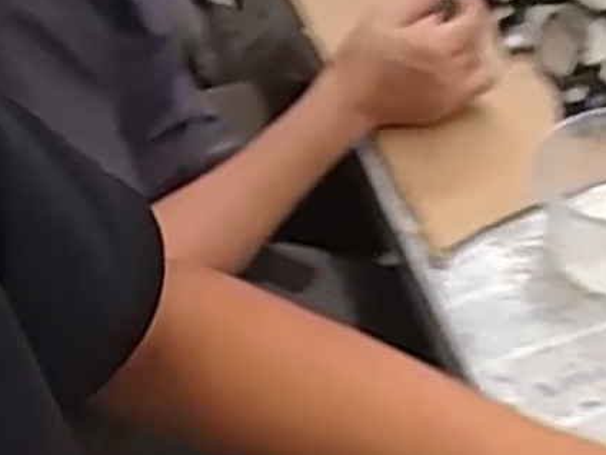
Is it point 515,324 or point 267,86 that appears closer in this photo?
point 515,324

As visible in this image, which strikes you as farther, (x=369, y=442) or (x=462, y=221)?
(x=462, y=221)

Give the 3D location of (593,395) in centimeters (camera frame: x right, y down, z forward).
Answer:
(15.5, 9.0, 54.0)

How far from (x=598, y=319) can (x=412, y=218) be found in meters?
0.155

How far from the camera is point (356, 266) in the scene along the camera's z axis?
0.834 metres

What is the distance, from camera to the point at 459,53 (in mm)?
732

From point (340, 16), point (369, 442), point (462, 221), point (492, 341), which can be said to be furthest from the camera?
point (340, 16)

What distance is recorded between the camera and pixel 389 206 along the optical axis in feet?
2.294

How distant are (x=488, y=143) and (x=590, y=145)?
0.091 m

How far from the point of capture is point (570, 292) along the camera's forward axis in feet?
1.981

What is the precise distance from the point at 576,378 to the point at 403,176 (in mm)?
220

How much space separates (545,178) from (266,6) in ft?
1.513

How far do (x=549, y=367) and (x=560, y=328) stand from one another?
0.096 feet

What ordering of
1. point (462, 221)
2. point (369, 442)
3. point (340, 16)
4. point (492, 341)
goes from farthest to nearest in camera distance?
point (340, 16), point (462, 221), point (492, 341), point (369, 442)

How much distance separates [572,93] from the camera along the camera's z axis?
0.757 meters

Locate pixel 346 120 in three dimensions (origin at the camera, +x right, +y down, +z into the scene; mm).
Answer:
(31, -77, 741)

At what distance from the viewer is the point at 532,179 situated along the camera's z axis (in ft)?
2.248

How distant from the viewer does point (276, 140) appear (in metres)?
0.775

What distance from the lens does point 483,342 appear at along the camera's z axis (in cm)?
59.2

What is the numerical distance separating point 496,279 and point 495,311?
0.028 meters

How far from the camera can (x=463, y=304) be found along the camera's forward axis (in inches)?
24.48

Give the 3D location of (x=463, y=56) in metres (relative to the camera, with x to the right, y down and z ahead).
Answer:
(0.115, -0.123, 0.733)
